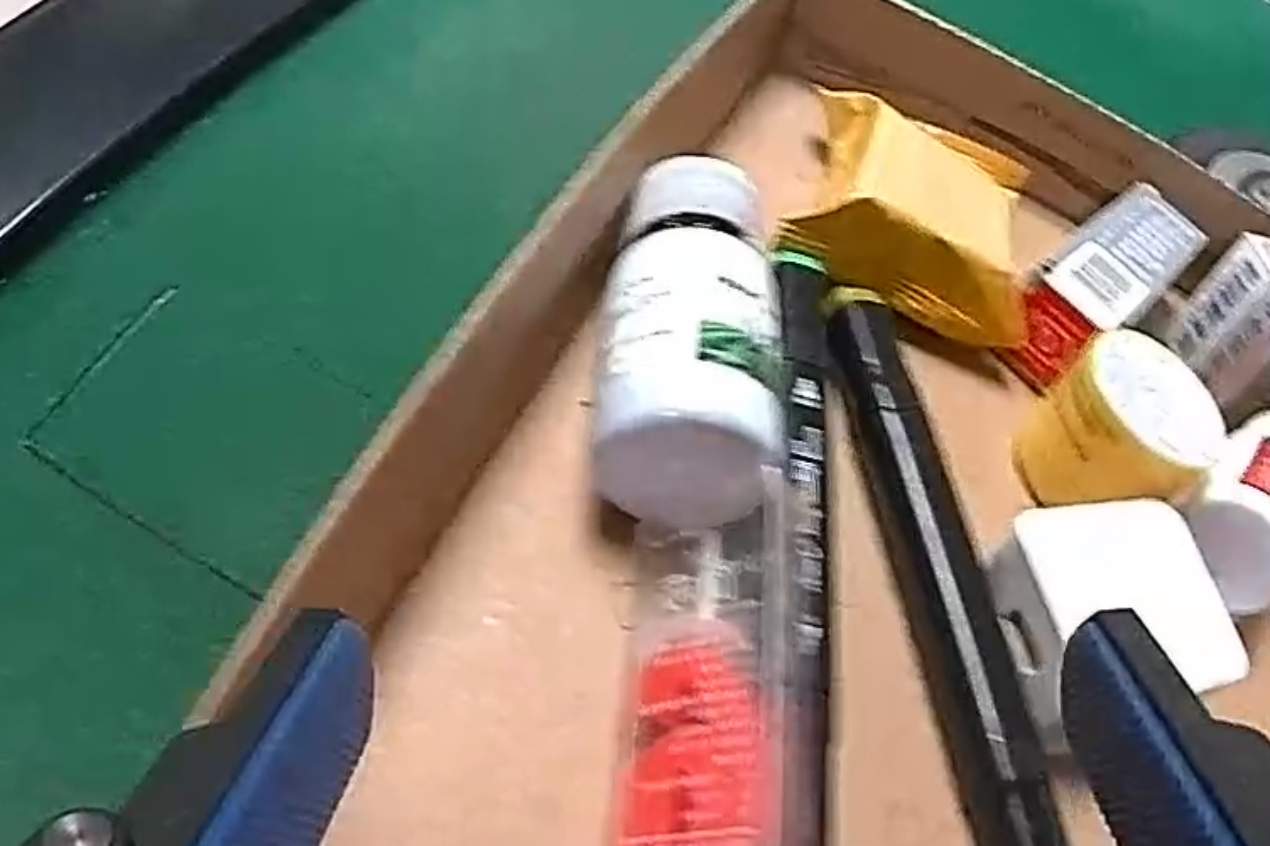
How far is the yellow-lidded jar seen at (1130, 426) away from the black pen seen at (971, 677)?
~67 mm
width of the white bottle seen at (689, 311)?
~32 mm
From the camera, how far is the yellow-lidded jar?
~209 mm
